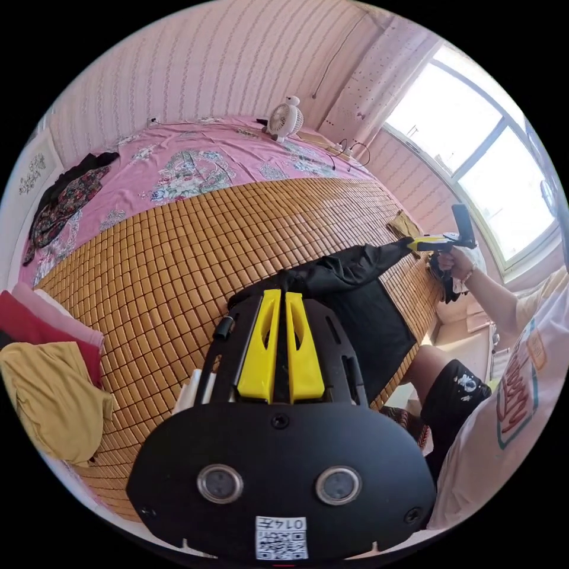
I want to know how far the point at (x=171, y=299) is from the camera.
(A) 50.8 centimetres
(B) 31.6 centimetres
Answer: (B)
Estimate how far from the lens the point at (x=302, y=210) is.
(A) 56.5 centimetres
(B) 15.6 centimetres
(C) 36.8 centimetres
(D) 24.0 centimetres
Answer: (A)
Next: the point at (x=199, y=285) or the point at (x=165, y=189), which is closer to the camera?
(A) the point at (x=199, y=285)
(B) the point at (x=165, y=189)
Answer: (A)
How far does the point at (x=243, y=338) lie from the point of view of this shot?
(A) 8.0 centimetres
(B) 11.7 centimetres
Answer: (A)
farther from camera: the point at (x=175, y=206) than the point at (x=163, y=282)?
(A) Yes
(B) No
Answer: (A)
